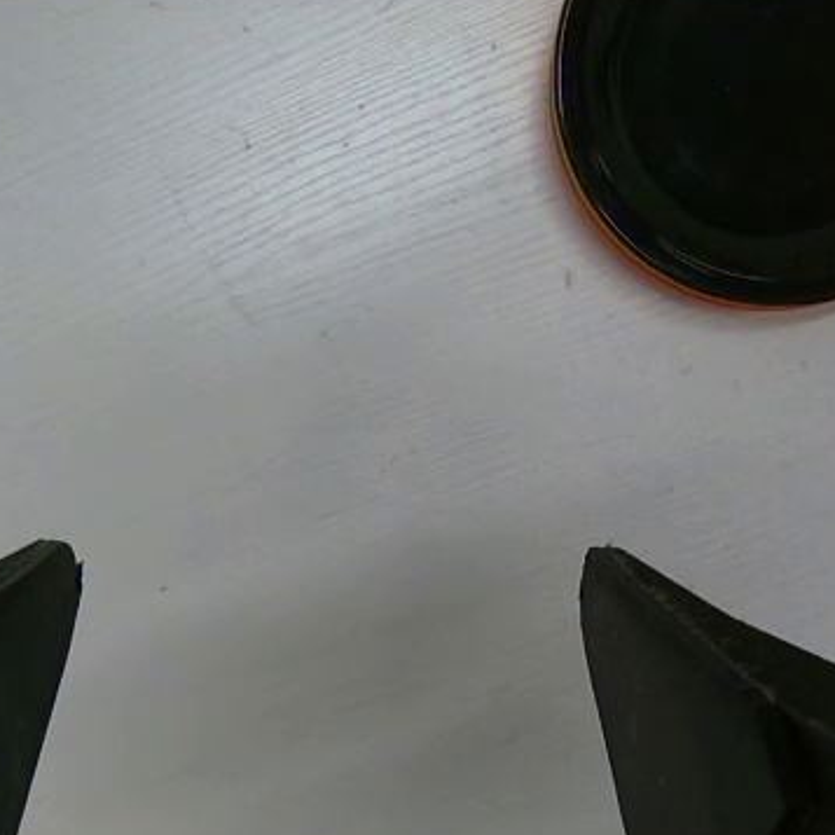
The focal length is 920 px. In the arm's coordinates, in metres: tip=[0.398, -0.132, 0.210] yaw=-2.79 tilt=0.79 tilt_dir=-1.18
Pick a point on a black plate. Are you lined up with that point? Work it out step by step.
Black plate: pixel (796, 92)
Where the gripper would land if lowered straight down: (368, 456)
Error right in the image ≈ 0.142 m
Error up in the image ≈ 0.124 m
Image right, in the arm's axes = (cos(yaw), sin(yaw)) = (cos(-2.79), sin(-2.79)) = (-0.939, -0.344)
Image up, in the arm's axes = (-sin(yaw), cos(yaw)) = (0.344, -0.939)
Move = error right · image right + error up · image up = 0.142 · (-0.939, -0.344) + 0.124 · (0.344, -0.939) = (-0.091, -0.165) m
Target = tip + move = (0.398, -0.132) + (-0.091, -0.165) = (0.307, -0.297) m
Distance to move = √((-0.091)² + (-0.165)²) = 0.188 m
Lined up (within 0.02 m)? 0.188 ≥ 0.02, so no
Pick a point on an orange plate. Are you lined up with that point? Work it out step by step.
Orange plate: pixel (726, 295)
Where the gripper would land if lowered straight down: (368, 456)
Error right in the image ≈ 0.120 m
Error up in the image ≈ 0.056 m
Image right, in the arm's axes = (cos(yaw), sin(yaw)) = (cos(-2.79), sin(-2.79)) = (-0.939, -0.344)
Image up, in the arm's axes = (-sin(yaw), cos(yaw)) = (0.344, -0.939)
Move = error right · image right + error up · image up = 0.120 · (-0.939, -0.344) + 0.056 · (0.344, -0.939) = (-0.093, -0.094) m
Target = tip + move = (0.398, -0.132) + (-0.093, -0.094) = (0.305, -0.226) m
Distance to move = √((-0.093)² + (-0.094)²) = 0.132 m
Lined up (within 0.02 m)? 0.132 ≥ 0.02, so no
